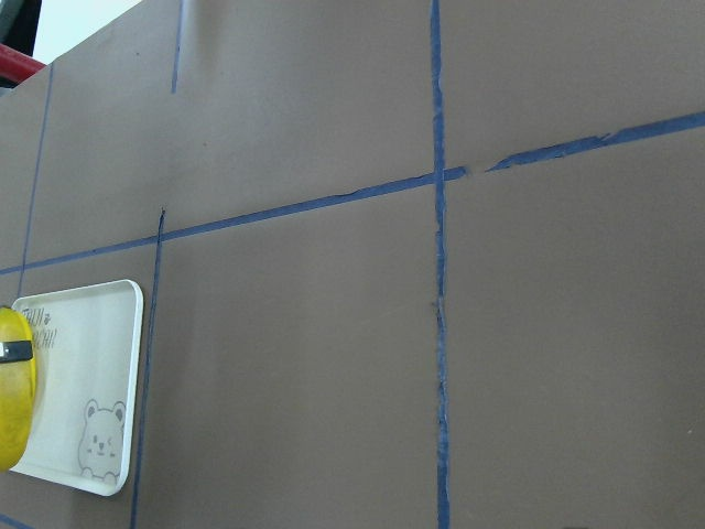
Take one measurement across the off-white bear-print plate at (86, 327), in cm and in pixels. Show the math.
Real size ≈ 27.6 cm
Edge pixels: (77, 289), (77, 487)
Apparent size = 487 − 289 = 198 px
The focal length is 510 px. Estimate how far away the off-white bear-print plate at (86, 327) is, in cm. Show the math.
Distance = focal length × real size / apparent size = 510 × 27.6 / 198 = 71.1 cm
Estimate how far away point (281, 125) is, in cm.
56.7
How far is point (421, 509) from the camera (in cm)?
39.8
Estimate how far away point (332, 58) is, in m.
0.539
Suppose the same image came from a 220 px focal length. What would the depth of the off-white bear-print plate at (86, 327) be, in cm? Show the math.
Distance = focal length × real size / apparent size = 220 × 27.6 / 198 = 30.7 cm
